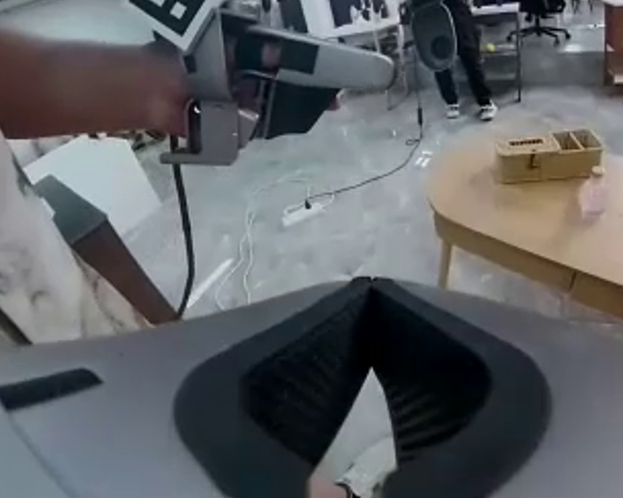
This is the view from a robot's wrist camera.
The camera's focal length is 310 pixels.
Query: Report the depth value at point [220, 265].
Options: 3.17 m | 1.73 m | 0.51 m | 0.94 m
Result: 1.73 m
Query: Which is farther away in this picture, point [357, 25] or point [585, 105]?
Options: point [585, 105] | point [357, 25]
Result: point [357, 25]
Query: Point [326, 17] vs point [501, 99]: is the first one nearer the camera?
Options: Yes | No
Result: No
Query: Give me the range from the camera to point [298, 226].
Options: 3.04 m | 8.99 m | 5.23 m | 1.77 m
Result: 1.77 m
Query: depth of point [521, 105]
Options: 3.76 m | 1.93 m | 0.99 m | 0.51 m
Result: 1.93 m
